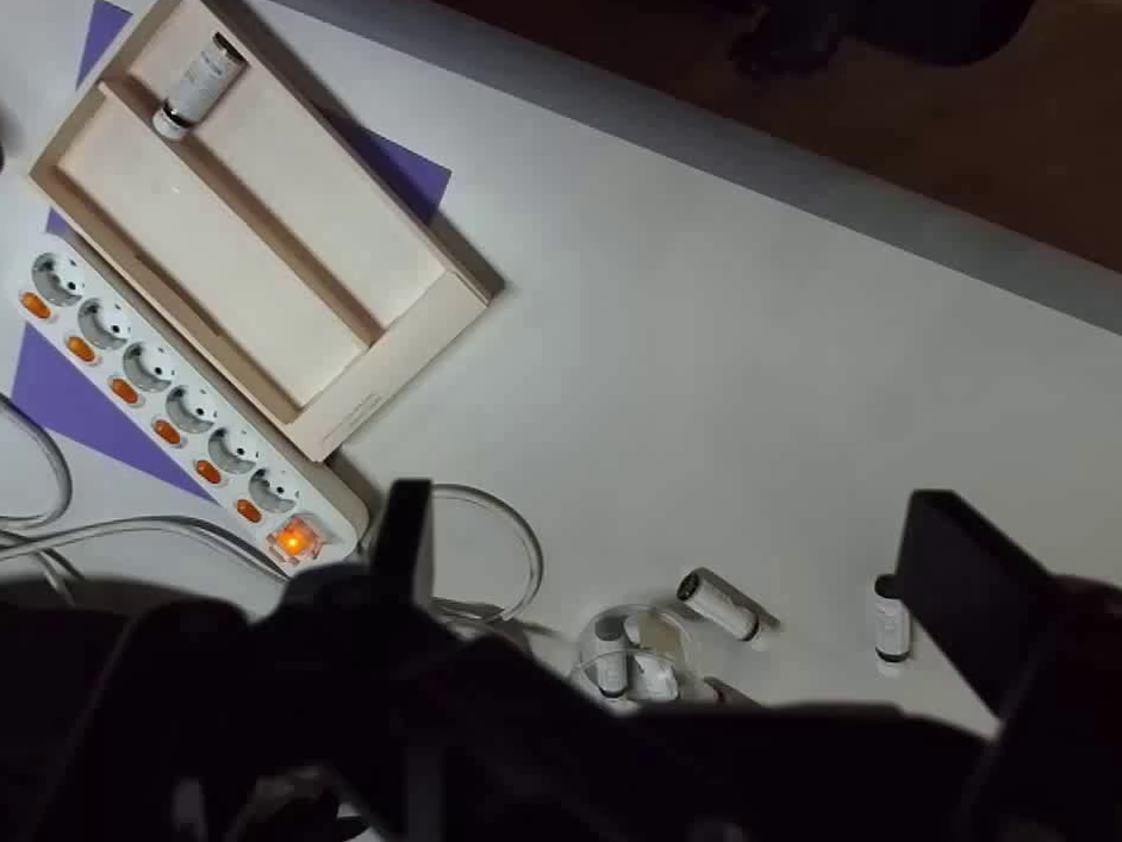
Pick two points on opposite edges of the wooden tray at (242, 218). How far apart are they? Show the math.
True size ≈ 28.7 cm
Edges: (104, 58), (403, 384)
Size in the image = √((403 - 104)² + (384 - 58)²) = 442 px
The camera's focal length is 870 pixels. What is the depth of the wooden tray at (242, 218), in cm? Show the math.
Distance = focal length · true size / size in the image = 870 · 28.7 / 442 = 56.5 cm
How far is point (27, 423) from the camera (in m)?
0.706
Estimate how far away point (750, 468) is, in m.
0.636
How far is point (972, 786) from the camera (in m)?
0.076
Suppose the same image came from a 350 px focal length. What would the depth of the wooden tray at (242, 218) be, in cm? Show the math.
Distance = focal length · true size / size in the image = 350 · 28.7 / 442 = 22.7 cm
